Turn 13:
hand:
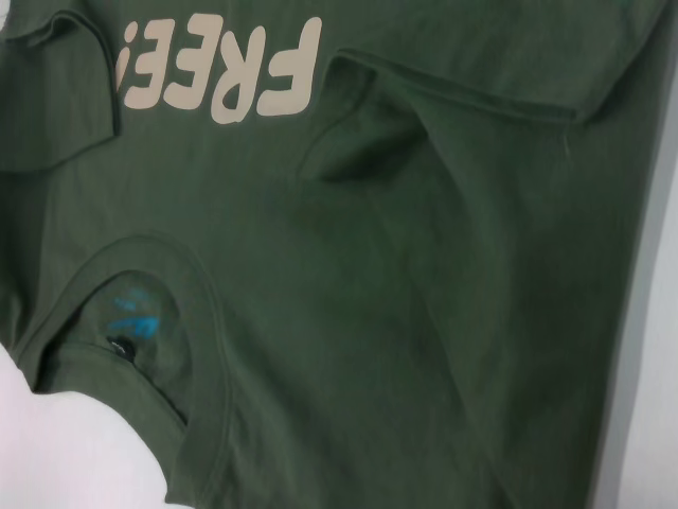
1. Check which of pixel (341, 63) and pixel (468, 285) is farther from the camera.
pixel (341, 63)
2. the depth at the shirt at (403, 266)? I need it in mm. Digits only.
251
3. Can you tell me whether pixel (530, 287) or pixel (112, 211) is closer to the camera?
pixel (530, 287)
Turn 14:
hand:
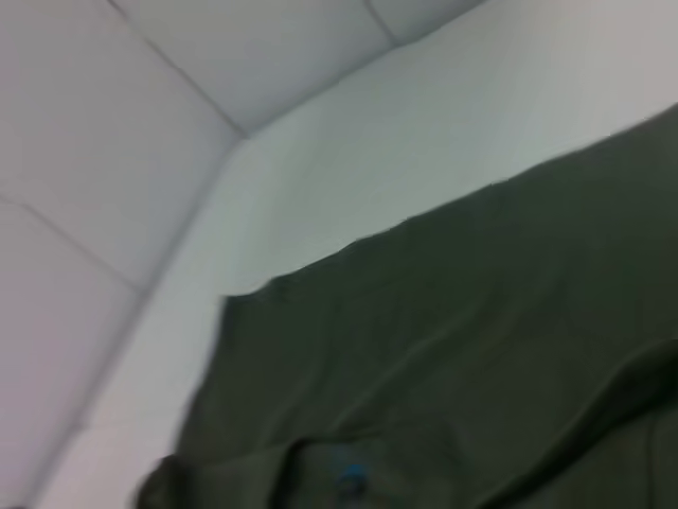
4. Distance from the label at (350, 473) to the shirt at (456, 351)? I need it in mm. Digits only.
114
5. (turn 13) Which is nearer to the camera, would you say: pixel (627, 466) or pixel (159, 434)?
pixel (627, 466)
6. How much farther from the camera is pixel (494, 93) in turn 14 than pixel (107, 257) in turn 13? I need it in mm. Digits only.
304
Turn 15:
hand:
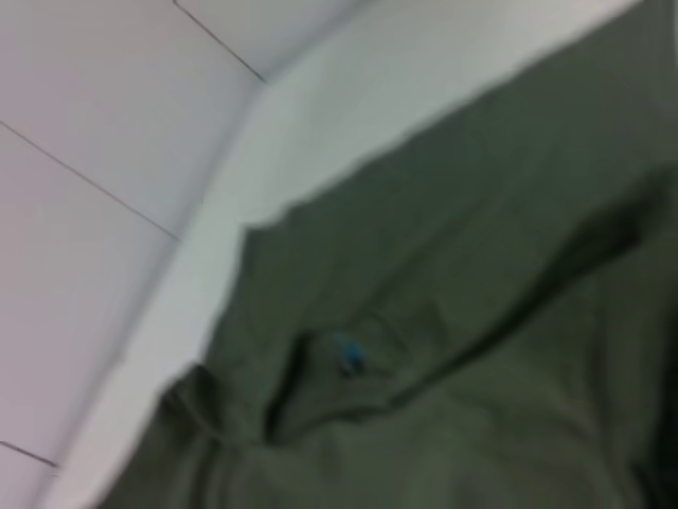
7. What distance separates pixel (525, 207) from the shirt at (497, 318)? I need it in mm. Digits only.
91
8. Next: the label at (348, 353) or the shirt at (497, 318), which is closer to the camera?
shirt
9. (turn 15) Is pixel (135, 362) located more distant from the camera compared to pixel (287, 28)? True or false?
false
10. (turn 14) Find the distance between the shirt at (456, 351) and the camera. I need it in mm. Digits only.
463
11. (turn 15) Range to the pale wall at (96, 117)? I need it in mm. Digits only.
986
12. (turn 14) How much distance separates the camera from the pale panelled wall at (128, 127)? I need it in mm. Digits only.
1023
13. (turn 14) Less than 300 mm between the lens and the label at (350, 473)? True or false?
false
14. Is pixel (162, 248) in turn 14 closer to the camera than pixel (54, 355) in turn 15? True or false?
false
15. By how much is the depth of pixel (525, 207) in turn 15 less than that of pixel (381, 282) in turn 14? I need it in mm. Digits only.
137
